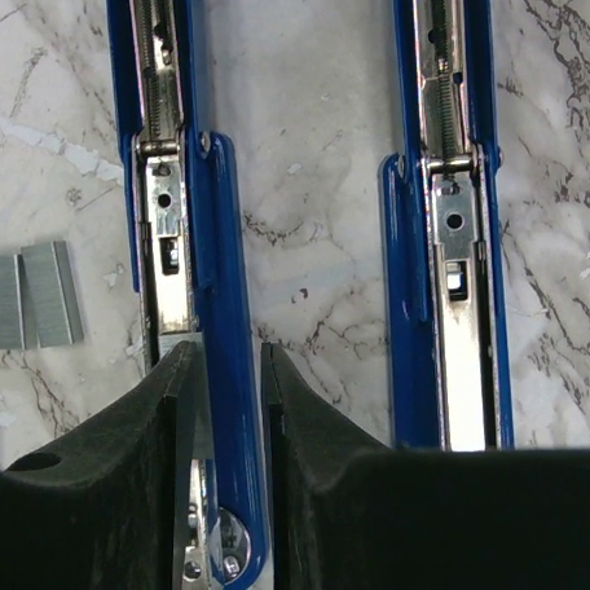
What's your best estimate of how long the short ribbed silver-grey strip at x=48, y=272 is?
About 3.5 centimeters.

depth of the short ribbed silver-grey strip at x=48, y=272
About 18.7 centimeters.

Let's figure out how wide the short ribbed silver-grey strip at x=48, y=272 is.
About 1.5 centimeters.

